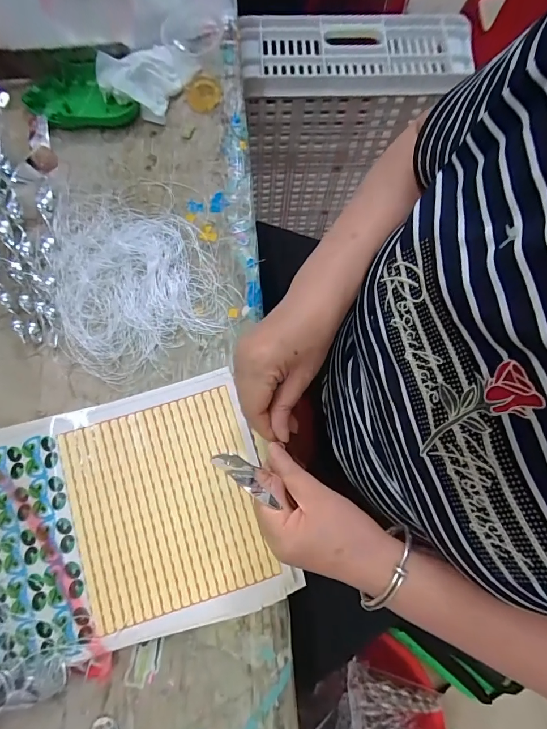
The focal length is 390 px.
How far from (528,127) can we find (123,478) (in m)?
0.401

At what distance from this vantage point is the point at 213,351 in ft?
1.382

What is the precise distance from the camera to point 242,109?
1.654 feet

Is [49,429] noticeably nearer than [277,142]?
Yes

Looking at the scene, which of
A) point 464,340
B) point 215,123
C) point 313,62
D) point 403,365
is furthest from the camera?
point 313,62

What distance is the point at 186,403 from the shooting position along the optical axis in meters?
0.393

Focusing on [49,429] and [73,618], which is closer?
[73,618]

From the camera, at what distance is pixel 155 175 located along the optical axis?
47.6 centimetres

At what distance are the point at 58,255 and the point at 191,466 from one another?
0.927 ft

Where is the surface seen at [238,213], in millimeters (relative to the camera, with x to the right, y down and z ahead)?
(-43, -177, 466)

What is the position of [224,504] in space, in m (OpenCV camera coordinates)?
(-0.049, 0.138, 0.369)

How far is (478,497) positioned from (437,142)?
25.8 centimetres

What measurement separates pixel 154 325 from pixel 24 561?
0.852 feet

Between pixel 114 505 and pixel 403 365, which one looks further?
pixel 114 505

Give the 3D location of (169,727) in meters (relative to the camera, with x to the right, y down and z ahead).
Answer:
(-0.094, 0.326, 0.324)

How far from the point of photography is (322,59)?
63.3 centimetres

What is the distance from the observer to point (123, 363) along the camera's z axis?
0.410 m

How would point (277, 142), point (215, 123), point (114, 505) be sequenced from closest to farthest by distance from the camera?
1. point (114, 505)
2. point (215, 123)
3. point (277, 142)

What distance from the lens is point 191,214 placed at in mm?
464

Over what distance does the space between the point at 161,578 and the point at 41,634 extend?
113 mm

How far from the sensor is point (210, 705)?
0.331 meters

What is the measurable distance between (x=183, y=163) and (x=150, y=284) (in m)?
0.166

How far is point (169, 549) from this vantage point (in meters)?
0.356
